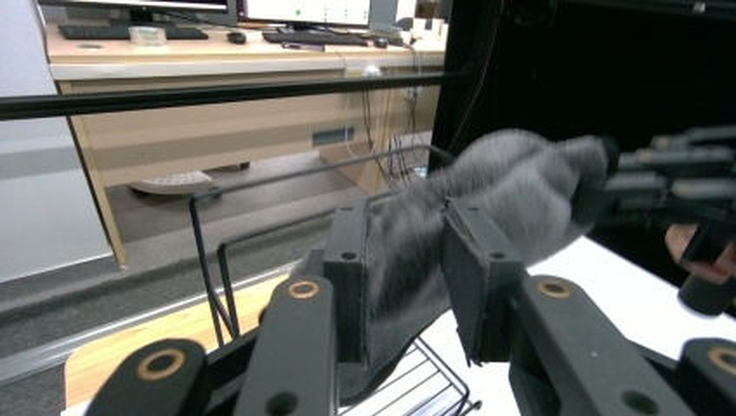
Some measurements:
Is pixel column 681, row 92 at a shallower depth than the cloth near column 521, row 189? True or false? (Use "N/A" if it's out of view.) False.
How far is pixel column 467, row 252 from me, looking through this camera? Pixel column 467, row 252 is at a depth of 86 mm.
Tell me how far it is between pixel column 493, row 354 and pixel column 436, row 59. The Euclidean distance from pixel column 493, row 354 to pixel column 436, row 59 measures 1864 mm.
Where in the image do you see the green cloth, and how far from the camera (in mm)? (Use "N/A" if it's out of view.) N/A
